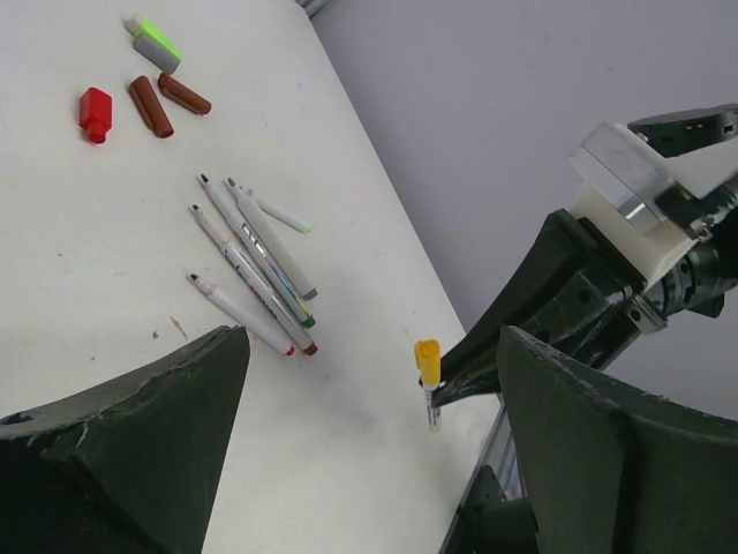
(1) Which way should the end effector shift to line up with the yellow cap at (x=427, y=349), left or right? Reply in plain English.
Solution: The side of the gripper that the yellow cap at (x=427, y=349) is on is the right.
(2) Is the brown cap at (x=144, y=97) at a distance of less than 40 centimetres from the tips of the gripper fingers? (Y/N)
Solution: Y
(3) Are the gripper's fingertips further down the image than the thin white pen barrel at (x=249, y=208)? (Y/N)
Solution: Y.
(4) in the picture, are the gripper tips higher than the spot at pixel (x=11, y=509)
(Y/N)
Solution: Y.
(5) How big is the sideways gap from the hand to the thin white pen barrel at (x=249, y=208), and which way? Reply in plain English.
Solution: The horizontal offset in the image from the tool tip to the thin white pen barrel at (x=249, y=208) is 9.3 centimetres to the left.
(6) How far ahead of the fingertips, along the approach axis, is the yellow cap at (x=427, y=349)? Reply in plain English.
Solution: The yellow cap at (x=427, y=349) lies ahead of the gripper tips, along the gripper axis, by 4.2 centimetres.
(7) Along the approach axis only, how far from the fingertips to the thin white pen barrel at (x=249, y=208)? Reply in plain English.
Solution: Depth-wise, along the approach, the thin white pen barrel at (x=249, y=208) lies in front of the fingers by 17.9 centimetres.
